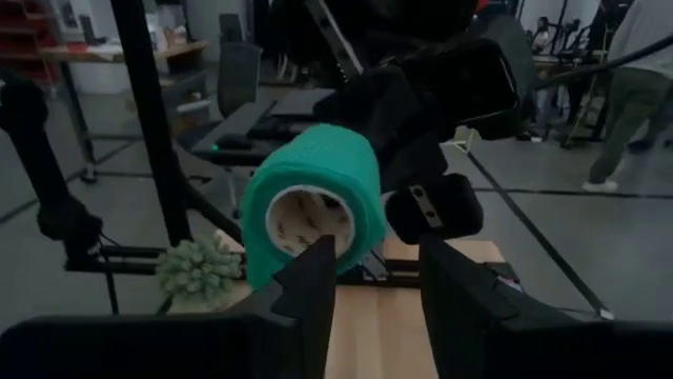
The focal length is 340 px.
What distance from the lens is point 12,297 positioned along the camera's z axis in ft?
5.41

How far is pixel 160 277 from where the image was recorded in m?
0.62

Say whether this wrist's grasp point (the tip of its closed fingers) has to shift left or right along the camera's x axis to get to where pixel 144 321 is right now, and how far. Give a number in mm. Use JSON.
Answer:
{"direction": "left", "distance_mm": 31}

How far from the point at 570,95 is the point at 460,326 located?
15.170 ft

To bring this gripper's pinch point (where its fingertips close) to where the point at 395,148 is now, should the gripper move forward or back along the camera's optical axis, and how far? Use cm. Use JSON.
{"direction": "forward", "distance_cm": 6.1}

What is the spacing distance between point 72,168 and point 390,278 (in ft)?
10.01

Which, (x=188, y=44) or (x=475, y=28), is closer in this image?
(x=475, y=28)

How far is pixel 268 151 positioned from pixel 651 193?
337.2cm

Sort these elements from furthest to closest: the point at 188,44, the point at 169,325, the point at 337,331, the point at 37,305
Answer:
the point at 188,44
the point at 37,305
the point at 337,331
the point at 169,325

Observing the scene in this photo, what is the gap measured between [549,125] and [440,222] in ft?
14.39

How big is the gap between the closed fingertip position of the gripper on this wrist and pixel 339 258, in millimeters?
12

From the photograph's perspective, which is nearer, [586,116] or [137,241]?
[137,241]

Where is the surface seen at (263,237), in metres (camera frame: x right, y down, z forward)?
(-0.024, 0.015, 0.109)

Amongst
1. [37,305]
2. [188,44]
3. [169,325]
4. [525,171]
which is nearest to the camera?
[169,325]

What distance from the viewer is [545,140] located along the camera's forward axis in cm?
382.0

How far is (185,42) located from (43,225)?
256.7cm

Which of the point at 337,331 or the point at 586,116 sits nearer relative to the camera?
the point at 337,331

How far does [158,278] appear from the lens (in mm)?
621

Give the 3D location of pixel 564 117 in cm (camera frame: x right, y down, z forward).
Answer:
(256.5, -83.8, 383.8)

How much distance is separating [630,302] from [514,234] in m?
0.70

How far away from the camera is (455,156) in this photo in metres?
3.42

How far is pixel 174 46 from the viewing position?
2630 millimetres

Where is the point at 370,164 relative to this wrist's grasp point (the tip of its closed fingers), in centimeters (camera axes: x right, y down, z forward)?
(0.1, -2.8, 1.1)

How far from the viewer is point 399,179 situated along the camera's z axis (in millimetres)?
169

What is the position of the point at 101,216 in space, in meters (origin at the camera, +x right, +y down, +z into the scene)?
(-1.592, 0.170, 2.251)

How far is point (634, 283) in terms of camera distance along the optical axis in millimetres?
1921

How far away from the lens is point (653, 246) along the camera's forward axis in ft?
7.28
